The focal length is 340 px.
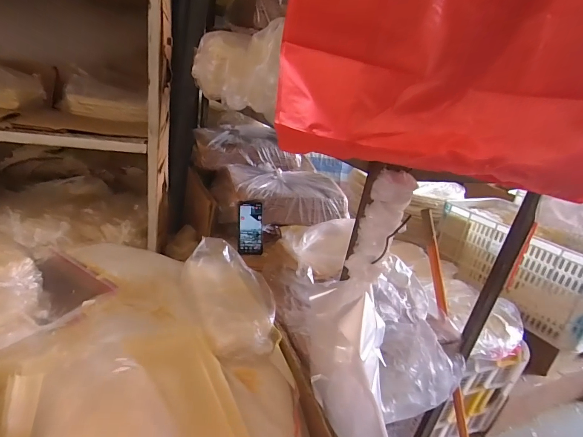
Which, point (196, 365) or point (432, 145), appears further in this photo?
point (196, 365)

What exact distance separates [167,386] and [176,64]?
1359 millimetres

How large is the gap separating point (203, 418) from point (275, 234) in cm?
63.0

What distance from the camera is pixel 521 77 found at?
0.358 m

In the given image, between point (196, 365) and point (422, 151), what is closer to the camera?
point (422, 151)

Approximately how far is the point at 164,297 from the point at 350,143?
64.2 centimetres

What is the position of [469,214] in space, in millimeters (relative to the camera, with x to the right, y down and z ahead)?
(807, -17, 1638)

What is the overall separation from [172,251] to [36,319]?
455 mm

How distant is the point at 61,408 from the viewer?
15.01 inches

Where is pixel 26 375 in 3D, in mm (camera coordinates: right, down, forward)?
(-440, 261, 521)

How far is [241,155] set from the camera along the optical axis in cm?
130.7

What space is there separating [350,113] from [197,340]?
529 millimetres

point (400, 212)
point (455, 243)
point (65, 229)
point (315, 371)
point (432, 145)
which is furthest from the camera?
point (455, 243)

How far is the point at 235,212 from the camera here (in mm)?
1012

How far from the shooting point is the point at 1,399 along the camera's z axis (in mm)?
487

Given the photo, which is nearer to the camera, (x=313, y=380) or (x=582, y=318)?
(x=313, y=380)

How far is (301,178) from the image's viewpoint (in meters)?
1.283

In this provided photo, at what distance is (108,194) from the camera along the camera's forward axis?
1.151 m

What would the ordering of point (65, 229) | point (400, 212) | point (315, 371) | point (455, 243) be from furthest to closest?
point (455, 243), point (65, 229), point (315, 371), point (400, 212)

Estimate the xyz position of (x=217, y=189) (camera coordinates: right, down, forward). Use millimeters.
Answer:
(-251, -96, 1112)

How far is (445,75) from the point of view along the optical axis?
1.177 feet

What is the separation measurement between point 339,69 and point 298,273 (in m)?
0.576

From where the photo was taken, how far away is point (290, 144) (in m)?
0.402
